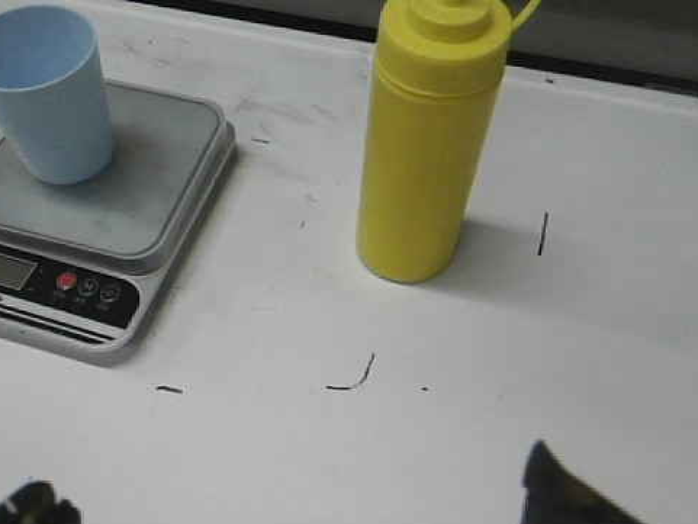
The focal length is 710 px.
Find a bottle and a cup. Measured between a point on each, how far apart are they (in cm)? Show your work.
Bottle: at (438, 64), depth ≈ 31.8 cm
Cup: at (29, 61), depth ≈ 43.0 cm
Offset in the image plane ≈ 22.4 cm
Depth offset = 43.0 - 31.8 = 11.2 cm
Total distance = √(offset in the image plane² + depth offset²) = √(22.4² + 11.2²) = 25.0 cm
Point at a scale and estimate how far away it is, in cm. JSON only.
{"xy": [58, 269], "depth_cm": 43.9}
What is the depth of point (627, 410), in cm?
40.3
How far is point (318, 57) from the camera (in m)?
0.58
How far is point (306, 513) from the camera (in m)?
0.38
